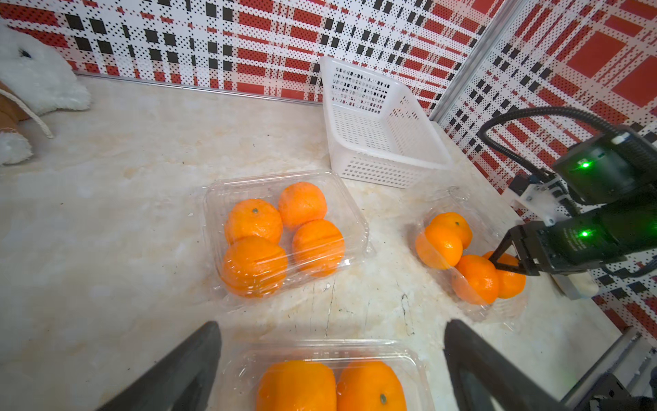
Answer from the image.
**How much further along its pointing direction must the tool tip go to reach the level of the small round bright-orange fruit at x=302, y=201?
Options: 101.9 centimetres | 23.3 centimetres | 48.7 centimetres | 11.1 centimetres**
23.3 centimetres

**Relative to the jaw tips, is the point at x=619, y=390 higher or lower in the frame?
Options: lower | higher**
lower

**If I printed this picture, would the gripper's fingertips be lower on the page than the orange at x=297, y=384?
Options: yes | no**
no

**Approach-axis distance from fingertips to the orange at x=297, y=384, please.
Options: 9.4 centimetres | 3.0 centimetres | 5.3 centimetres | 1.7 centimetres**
5.3 centimetres

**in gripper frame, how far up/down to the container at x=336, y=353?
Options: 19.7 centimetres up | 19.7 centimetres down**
19.7 centimetres down

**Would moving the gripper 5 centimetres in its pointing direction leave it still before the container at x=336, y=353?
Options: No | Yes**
Yes

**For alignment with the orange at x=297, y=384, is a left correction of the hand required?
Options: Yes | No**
Yes

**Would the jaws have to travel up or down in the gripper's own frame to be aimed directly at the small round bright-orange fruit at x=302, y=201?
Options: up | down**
down

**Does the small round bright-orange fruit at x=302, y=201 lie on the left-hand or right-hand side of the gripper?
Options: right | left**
left

